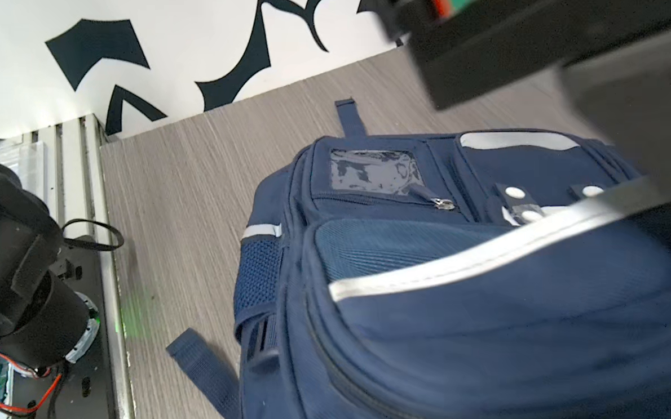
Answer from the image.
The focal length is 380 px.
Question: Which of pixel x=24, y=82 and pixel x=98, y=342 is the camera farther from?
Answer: Pixel x=24, y=82.

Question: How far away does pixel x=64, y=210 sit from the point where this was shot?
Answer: Roughly 41.3 centimetres.

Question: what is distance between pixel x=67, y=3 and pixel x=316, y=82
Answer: Roughly 29.5 centimetres.

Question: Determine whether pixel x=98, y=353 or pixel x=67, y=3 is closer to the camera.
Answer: Pixel x=98, y=353.

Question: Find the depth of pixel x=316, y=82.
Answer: Roughly 54.8 centimetres.

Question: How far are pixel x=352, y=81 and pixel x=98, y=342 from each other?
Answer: Roughly 41.8 centimetres.

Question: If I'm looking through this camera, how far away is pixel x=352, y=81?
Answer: Roughly 54.2 centimetres.

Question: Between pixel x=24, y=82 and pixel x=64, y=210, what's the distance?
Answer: Roughly 18.1 centimetres.

